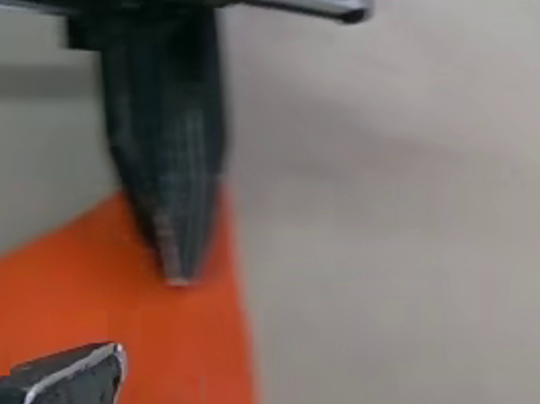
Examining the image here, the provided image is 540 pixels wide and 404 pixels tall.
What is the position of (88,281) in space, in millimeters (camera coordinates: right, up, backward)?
(-44, -19, -197)

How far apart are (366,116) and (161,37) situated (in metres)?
0.099

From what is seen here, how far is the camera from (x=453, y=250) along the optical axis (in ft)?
0.849

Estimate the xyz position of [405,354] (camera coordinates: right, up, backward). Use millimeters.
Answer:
(39, -44, -225)

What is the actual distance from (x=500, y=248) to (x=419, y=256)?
3.7 centimetres

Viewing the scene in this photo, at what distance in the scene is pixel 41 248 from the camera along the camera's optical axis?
200 mm

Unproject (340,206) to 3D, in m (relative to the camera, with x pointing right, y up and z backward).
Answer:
(0.022, -0.001, -0.250)

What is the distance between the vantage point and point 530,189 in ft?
0.974

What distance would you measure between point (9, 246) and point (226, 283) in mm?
54

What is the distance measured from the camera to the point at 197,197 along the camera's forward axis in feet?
0.669

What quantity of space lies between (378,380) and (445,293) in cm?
4.4

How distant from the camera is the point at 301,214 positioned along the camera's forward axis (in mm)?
242

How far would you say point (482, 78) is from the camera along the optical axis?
32.8 cm

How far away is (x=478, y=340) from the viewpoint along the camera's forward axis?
0.785ft

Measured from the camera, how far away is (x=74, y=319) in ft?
0.620

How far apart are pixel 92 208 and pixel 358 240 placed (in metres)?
0.080

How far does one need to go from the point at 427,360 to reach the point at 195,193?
0.083 m

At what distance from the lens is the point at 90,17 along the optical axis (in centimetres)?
21.4

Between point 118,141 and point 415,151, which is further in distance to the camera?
point 415,151
